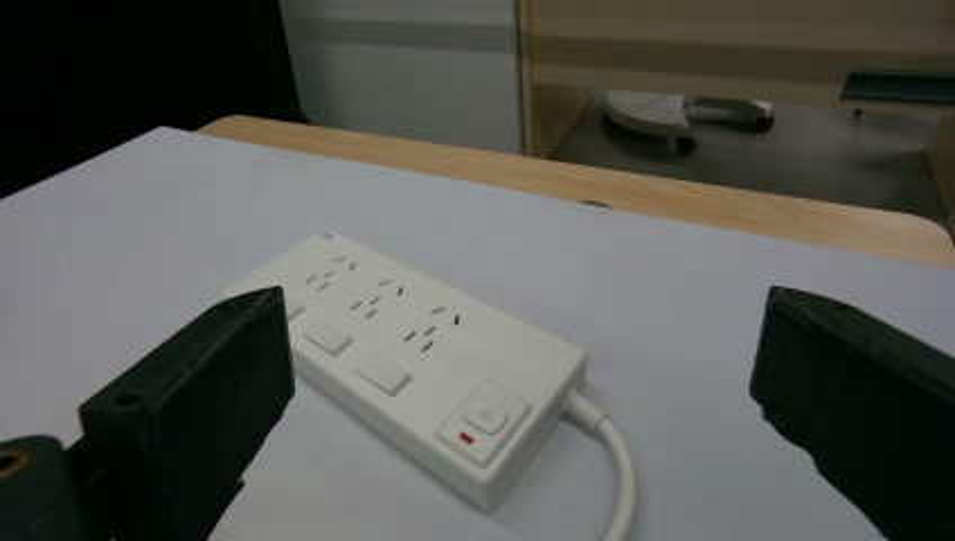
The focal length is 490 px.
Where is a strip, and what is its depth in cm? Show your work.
Location: (411, 357)
Edges: (353, 411), (443, 285)
Size in pixels = √((443 - 353)² + (411 - 285)²) = 155 px
Physical size ≈ 8.7 cm
Distance = focal length × physical size / size in pixels = 490 × 8.7 / 155 = 27.5 cm
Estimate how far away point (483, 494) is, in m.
0.202
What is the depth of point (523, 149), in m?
1.584
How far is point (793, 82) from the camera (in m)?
1.180
